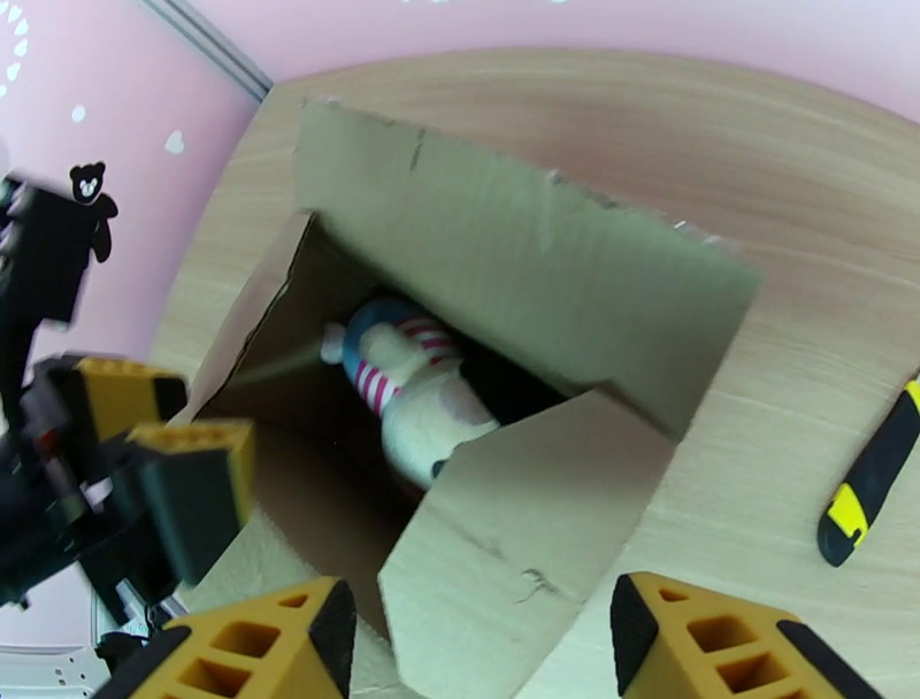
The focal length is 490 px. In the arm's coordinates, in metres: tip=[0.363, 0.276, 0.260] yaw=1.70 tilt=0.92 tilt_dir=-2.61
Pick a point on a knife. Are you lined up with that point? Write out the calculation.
Knife: at (869, 477)
Spot straight below the gripper: (643, 540)
Error right in the image ≈ 0.169 m
Error up in the image ≈ 0.016 m
Image right, in the arm's axes = (cos(yaw), sin(yaw)) = (cos(1.70), sin(1.70)) = (-0.129, 0.992)
Image up, in the arm's axes = (-sin(yaw), cos(yaw)) = (-0.992, -0.129)
Move = error right · image right + error up · image up = 0.169 · (-0.129, 0.992) + 0.016 · (-0.992, -0.129) = (-0.038, 0.166) m
Target = tip + move = (0.363, 0.276) + (-0.038, 0.166) = (0.325, 0.442) m
Length of the move = √((-0.038)² + 0.166²) = 0.170 m
Lined up (within 0.02 m)? 0.170 ≥ 0.02, so no
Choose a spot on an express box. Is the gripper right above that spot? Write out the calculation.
Express box: at (518, 252)
Spot straight below the gripper: (643, 540)
Error right in the image ≈ -0.009 m
Error up in the image ≈ 0.109 m
Image right, in the arm's axes = (cos(yaw), sin(yaw)) = (cos(1.70), sin(1.70)) = (-0.129, 0.992)
Image up, in the arm's axes = (-sin(yaw), cos(yaw)) = (-0.992, -0.129)
Move = error right · image right + error up · image up = -0.009 · (-0.129, 0.992) + 0.109 · (-0.992, -0.129) = (-0.107, -0.023) m
Target = tip + move = (0.363, 0.276) + (-0.107, -0.023) = (0.256, 0.253) m
Length of the move = √((-0.107)² + (-0.023)²) = 0.109 m
Lined up (within 0.02 m)? 0.109 ≥ 0.02, so no
